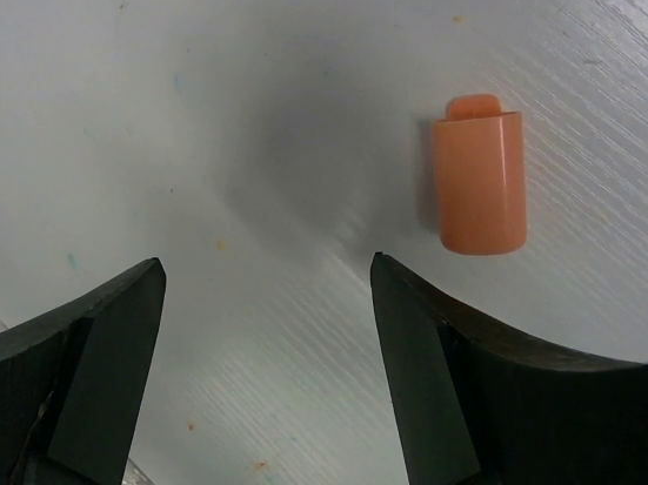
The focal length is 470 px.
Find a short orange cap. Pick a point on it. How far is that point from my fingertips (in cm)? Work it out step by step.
Where the fingertips would meet: pixel (267, 266), depth ≈ 14.9 cm
Short orange cap: pixel (478, 141), depth ≈ 13.4 cm
Ahead = object depth - fingertip depth = 13.4 - 14.9 = -1.5 cm
Right of the fingertips ≈ 6.2 cm
Down from the fingertips ≈ -3.8 cm
Total distance = sqrt(ahead^2 + right^2 + down^2) = sqrt((-1.5)^2 + 6.2^2 + (-3.8)^2) = 7.4 cm
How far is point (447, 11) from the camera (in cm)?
13.3
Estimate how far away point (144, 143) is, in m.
0.191
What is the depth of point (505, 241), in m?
0.137
